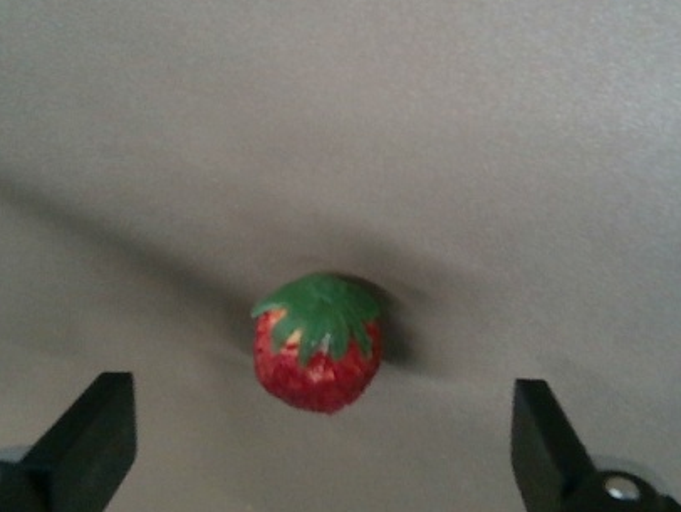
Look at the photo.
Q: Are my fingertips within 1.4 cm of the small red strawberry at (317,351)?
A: no
